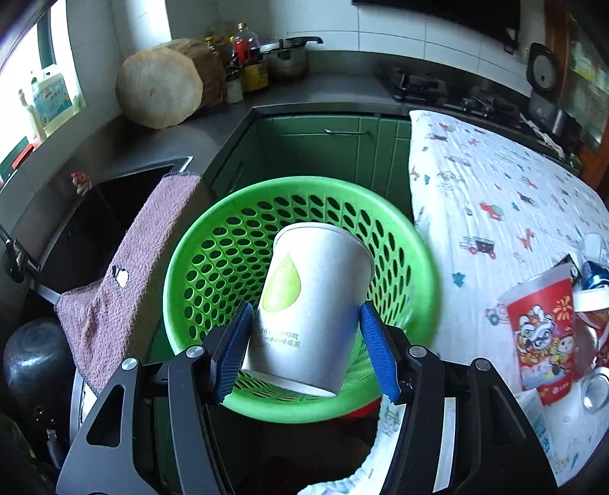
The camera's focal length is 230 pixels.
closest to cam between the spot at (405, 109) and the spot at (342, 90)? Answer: The spot at (405, 109)
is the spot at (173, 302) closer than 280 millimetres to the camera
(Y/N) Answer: Y
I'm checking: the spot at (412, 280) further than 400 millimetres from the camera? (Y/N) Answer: N
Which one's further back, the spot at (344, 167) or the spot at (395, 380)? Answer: The spot at (344, 167)
